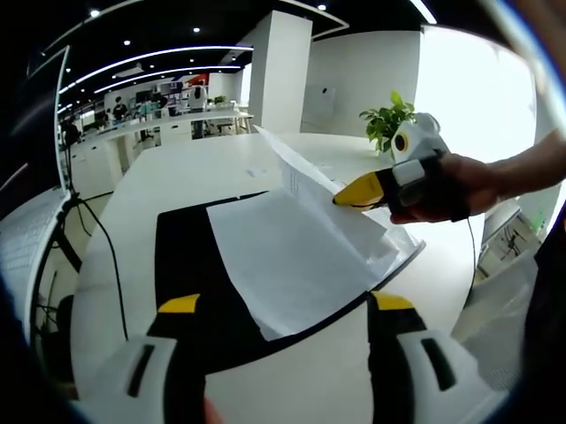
what depth is the blank page @ (283, 256) at
Roughly is fine.
=> Around 28cm.
Between the spot at pixel (192, 208) and the spot at pixel (285, 360), which is further from where the shot was taken?
=> The spot at pixel (192, 208).
From where the camera stands, is the spot at pixel (209, 75) or the spot at pixel (393, 162) closer?
=> The spot at pixel (393, 162).
